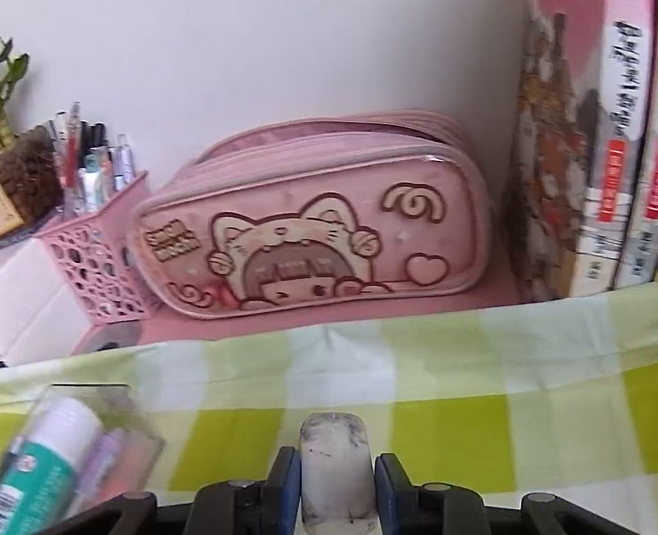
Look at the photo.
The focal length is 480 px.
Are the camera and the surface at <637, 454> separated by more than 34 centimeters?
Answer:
No
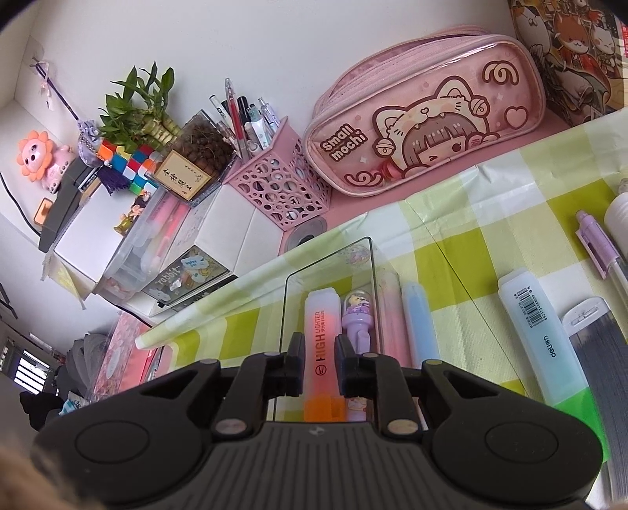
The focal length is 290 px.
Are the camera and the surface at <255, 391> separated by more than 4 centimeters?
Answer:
Yes
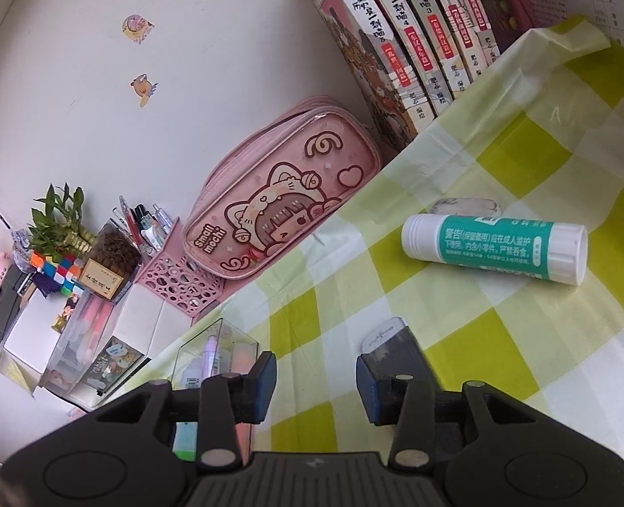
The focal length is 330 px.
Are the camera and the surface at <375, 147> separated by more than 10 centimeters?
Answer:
Yes
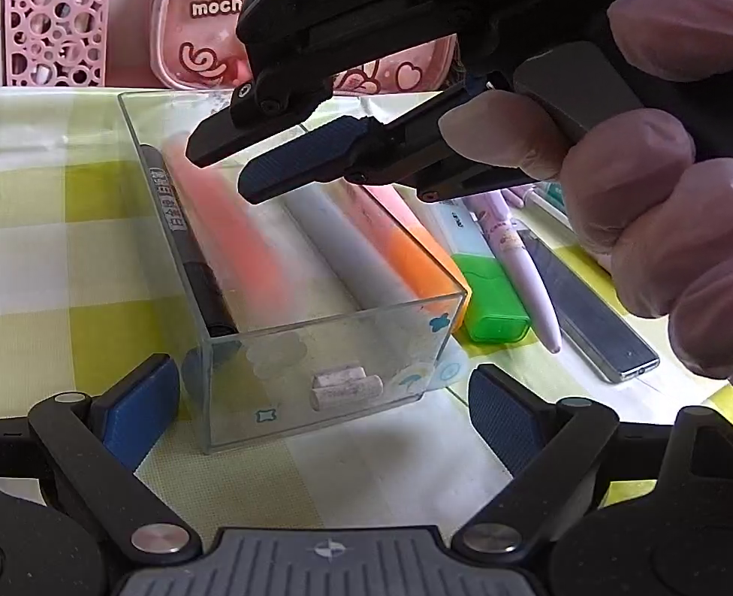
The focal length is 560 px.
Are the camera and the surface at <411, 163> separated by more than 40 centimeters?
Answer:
No
